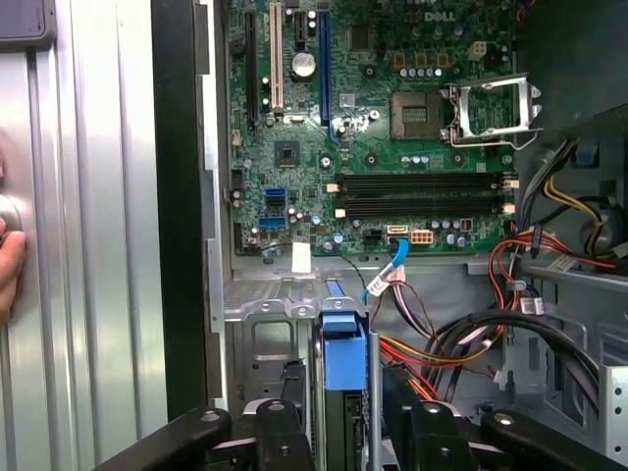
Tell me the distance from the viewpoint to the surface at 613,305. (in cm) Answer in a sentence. The surface at 613,305 has a depth from the camera of 22.8 cm.
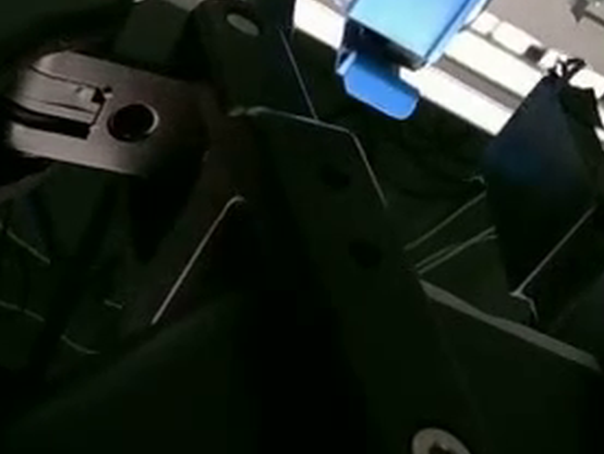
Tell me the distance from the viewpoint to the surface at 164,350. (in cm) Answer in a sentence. The surface at 164,350 has a depth from the camera of 7.6 cm.
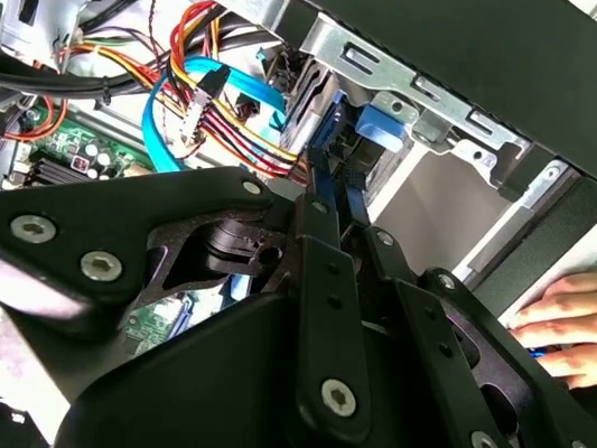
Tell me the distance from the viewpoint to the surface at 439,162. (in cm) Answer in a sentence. The surface at 439,162 has a depth from the camera of 27.3 cm.
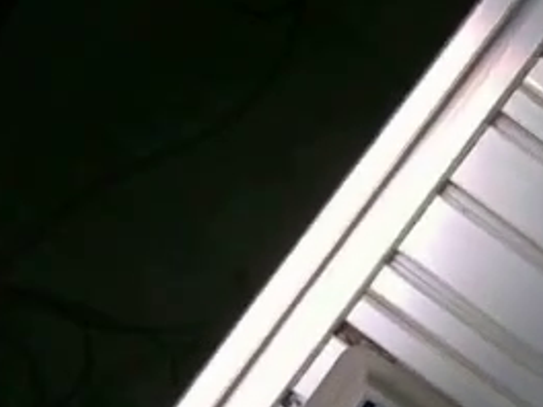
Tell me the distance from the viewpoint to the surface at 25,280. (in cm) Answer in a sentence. The surface at 25,280 has a depth from the camera of 125.9 cm.
